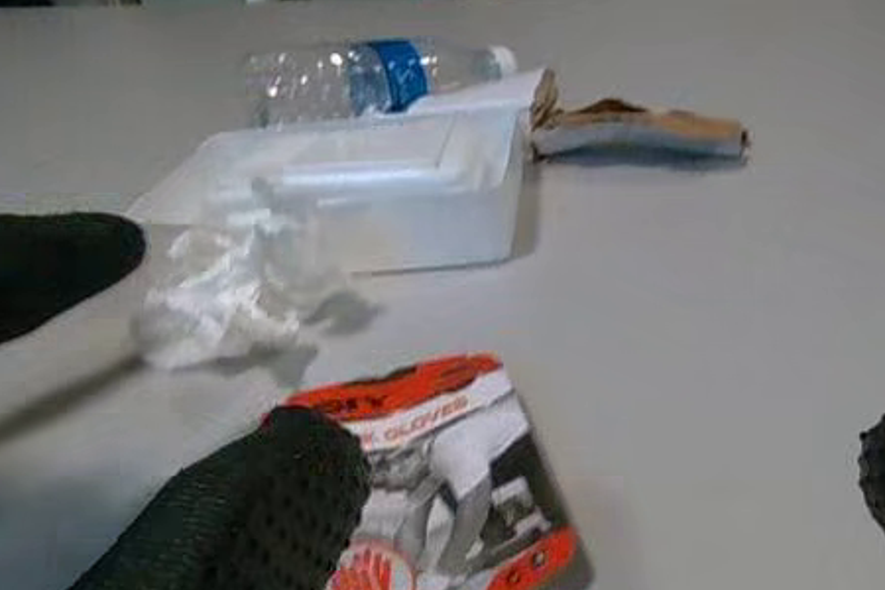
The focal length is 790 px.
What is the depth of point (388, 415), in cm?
22.1
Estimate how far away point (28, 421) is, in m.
0.25
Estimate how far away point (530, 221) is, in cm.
33.5
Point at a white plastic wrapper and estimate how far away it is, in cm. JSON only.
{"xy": [235, 292], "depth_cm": 27.2}
